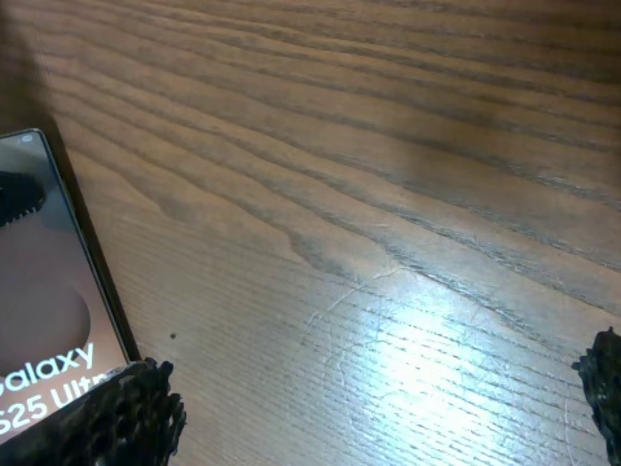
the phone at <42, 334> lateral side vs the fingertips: Left.
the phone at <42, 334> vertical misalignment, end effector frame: 78mm down.
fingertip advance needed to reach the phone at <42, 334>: 114mm.
